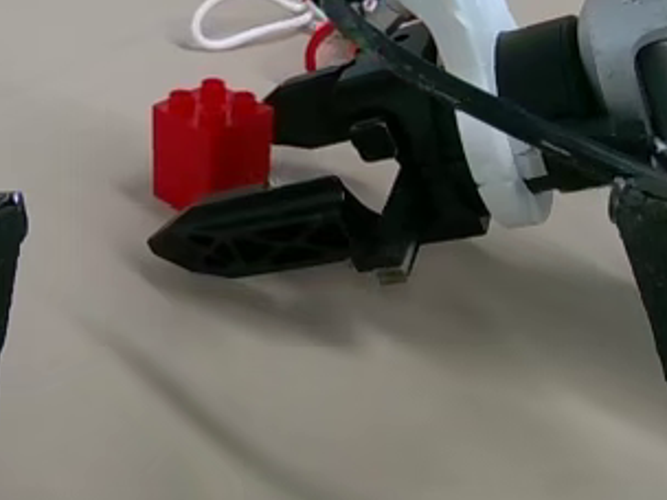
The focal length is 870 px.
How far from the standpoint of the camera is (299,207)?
0.244m

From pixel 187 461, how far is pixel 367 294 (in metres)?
0.084

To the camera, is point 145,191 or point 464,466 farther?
point 145,191

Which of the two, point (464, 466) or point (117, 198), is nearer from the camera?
point (464, 466)

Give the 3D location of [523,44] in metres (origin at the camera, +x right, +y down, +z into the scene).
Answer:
(0.051, -0.056, 0.236)

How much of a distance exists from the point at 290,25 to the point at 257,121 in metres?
0.178

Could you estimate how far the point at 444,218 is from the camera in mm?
254

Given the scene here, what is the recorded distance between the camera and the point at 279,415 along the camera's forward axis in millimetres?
228

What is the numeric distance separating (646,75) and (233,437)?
0.453 feet

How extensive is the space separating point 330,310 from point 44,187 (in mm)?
120

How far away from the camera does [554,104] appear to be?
0.769 feet

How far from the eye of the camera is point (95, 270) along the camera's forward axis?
27.1 centimetres

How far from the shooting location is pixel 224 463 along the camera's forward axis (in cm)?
21.4

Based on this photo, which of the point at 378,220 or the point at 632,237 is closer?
the point at 632,237

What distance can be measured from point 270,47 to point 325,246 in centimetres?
21.4

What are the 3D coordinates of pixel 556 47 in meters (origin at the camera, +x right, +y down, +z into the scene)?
(0.059, -0.054, 0.231)

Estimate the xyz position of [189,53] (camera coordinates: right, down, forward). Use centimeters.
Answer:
(-7.1, -9.8, 42.1)

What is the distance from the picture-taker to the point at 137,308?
0.258 m

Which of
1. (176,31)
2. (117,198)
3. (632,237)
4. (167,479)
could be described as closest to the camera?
(632,237)

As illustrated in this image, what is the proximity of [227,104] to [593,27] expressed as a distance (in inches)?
4.86

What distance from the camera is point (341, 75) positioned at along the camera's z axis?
268 mm

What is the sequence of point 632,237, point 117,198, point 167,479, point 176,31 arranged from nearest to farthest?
point 632,237
point 167,479
point 117,198
point 176,31

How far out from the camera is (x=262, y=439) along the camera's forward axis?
22.1 cm
